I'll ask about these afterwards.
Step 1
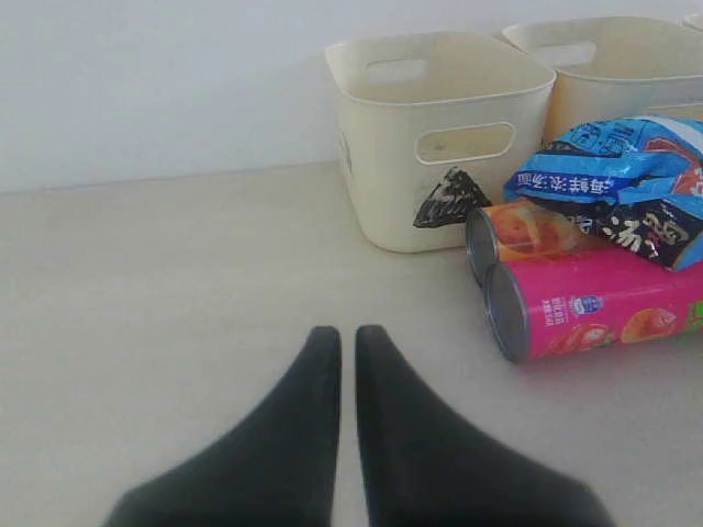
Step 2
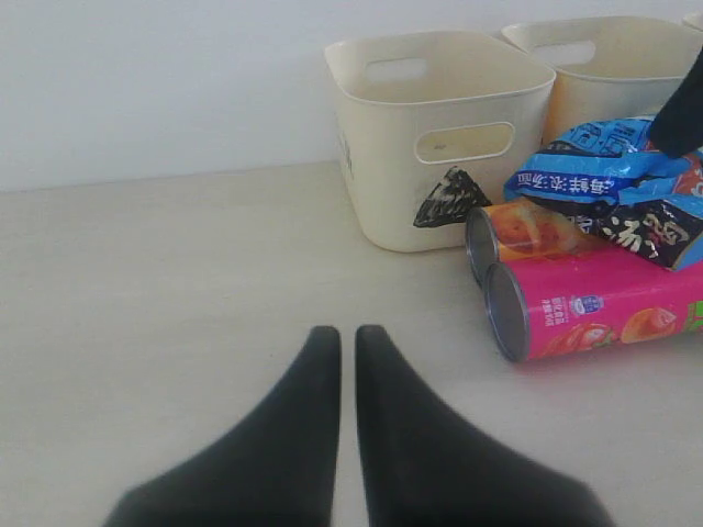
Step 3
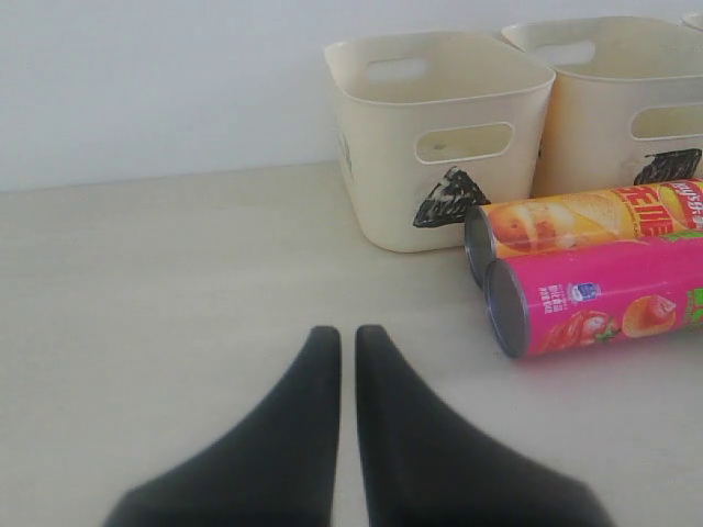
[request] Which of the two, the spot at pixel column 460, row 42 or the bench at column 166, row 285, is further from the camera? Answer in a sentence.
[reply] My answer is the spot at pixel column 460, row 42.
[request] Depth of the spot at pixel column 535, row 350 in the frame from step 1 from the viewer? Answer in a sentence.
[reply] That's 342 millimetres.
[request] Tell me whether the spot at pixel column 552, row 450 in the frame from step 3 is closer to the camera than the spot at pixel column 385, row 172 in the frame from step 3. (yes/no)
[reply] yes
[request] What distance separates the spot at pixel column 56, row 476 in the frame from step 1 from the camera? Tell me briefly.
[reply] About 316 millimetres.
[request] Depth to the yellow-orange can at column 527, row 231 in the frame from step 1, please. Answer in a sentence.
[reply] I'd estimate 403 millimetres.
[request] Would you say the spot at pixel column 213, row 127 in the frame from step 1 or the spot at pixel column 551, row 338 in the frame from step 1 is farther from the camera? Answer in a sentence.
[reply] The spot at pixel column 213, row 127 in the frame from step 1 is further away.
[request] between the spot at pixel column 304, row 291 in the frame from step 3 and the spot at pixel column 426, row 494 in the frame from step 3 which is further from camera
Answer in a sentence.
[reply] It's the spot at pixel column 304, row 291 in the frame from step 3.
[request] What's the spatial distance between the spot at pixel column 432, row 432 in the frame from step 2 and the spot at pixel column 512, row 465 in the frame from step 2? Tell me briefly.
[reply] 12 millimetres or so.
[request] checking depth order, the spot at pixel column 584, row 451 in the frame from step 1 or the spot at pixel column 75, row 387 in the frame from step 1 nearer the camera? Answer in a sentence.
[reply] The nearer one is the spot at pixel column 584, row 451 in the frame from step 1.
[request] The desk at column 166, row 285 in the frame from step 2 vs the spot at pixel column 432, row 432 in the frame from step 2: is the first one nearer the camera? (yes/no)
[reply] no
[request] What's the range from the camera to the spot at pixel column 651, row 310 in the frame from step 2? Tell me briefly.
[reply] Looks like 348 millimetres.
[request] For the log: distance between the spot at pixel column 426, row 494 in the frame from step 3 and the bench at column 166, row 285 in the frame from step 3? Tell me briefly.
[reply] Straight line: 451 millimetres.
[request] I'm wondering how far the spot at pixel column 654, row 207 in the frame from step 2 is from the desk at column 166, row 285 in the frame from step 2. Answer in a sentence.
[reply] It's about 377 millimetres.
